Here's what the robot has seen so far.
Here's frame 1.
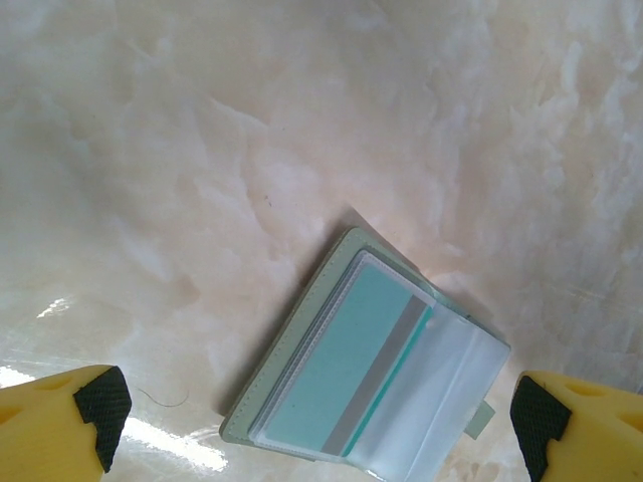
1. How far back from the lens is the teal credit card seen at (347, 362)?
7.0 in.
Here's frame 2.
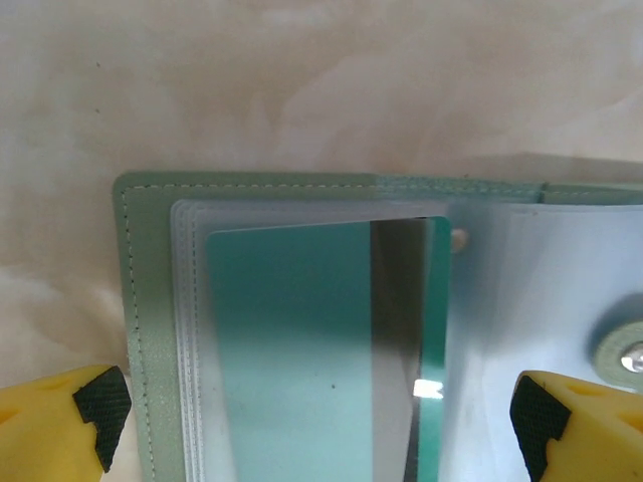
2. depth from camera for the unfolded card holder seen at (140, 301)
3.8 in.
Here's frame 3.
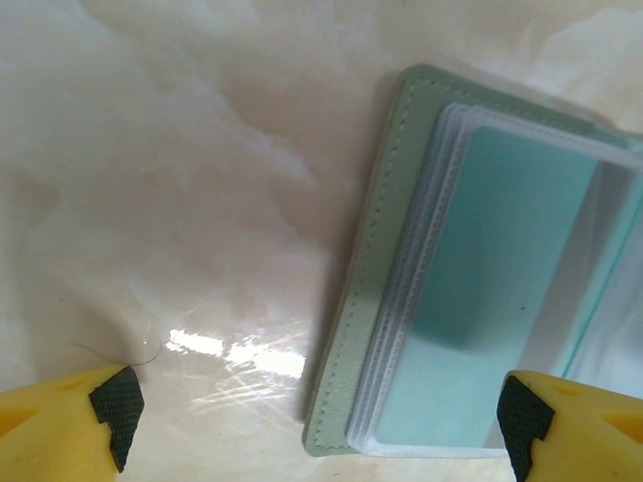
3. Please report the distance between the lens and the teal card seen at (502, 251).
4.0 in.
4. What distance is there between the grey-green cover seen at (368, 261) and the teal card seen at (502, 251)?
1.4 in.
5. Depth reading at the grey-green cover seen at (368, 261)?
4.0 in.
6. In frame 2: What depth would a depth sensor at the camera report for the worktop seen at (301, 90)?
3.5 in.
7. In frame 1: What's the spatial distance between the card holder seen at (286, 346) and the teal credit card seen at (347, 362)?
1.2 in.
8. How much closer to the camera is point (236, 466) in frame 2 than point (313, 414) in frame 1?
2.7 in.
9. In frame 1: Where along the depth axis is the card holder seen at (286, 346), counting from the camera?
6.5 in.
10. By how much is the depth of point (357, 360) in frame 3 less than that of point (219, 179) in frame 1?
1.3 in.
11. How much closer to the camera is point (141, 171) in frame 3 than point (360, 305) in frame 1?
3.5 in.
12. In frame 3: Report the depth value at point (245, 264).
3.8 in.
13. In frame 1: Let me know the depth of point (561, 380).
3.3 in.
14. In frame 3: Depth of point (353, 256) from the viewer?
4.1 in.
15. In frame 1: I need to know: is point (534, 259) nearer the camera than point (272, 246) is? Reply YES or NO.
NO.
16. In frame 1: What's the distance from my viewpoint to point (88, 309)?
5.2 in.
